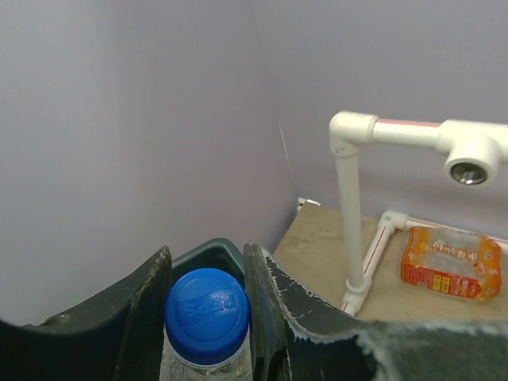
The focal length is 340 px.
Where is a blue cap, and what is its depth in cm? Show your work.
Position in the image: (207, 313)
Edges: (165, 316), (249, 316)
Apparent size = 249 - 165 = 84 px
Real size ≈ 2.7 cm
Distance from the camera = focal length × real size / apparent size = 340 × 2.7 / 84 = 10.9 cm
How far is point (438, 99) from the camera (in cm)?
50.2
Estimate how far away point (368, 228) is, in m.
0.72
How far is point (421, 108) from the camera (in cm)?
52.5
